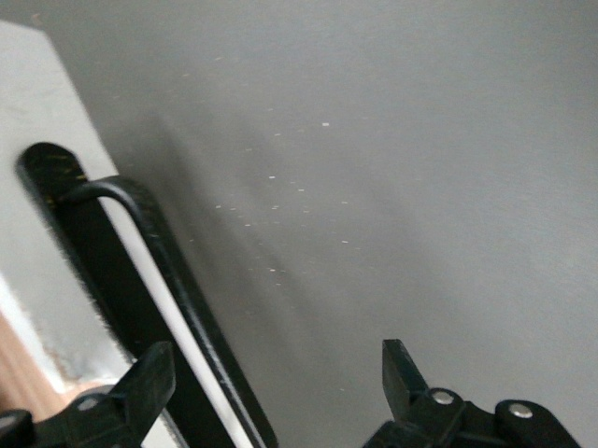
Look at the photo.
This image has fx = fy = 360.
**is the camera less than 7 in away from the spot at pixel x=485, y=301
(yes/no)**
No.

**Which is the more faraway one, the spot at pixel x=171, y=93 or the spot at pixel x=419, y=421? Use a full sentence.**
Comparing how far the spot at pixel x=171, y=93 and the spot at pixel x=419, y=421 are from the camera, the farther is the spot at pixel x=171, y=93.

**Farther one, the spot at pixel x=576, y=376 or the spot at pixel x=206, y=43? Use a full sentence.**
Of the spot at pixel x=576, y=376 and the spot at pixel x=206, y=43, the more remote from the camera is the spot at pixel x=576, y=376.

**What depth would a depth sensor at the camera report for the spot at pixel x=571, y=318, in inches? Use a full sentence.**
The spot at pixel x=571, y=318 is at a depth of 11.7 in.

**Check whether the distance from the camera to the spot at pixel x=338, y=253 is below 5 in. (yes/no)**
No.

